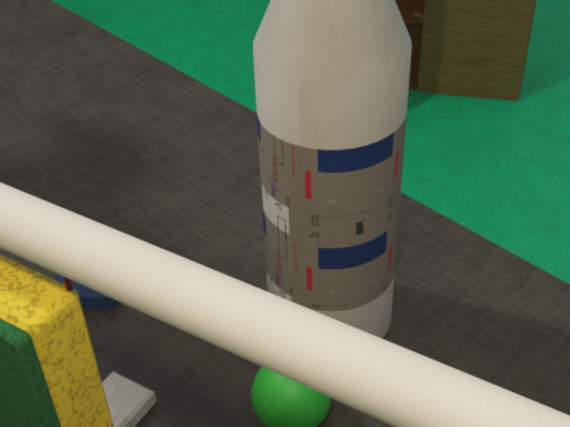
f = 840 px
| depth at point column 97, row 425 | 31.2 centimetres |
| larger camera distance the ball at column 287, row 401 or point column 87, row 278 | the ball at column 287, row 401 |
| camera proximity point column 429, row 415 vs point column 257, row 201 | point column 429, row 415 |
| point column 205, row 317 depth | 22.8 centimetres |
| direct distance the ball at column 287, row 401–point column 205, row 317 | 21.0 centimetres |
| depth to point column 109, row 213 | 60.2 centimetres |
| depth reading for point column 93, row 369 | 29.9 centimetres |
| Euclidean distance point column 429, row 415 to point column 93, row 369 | 14.2 centimetres |
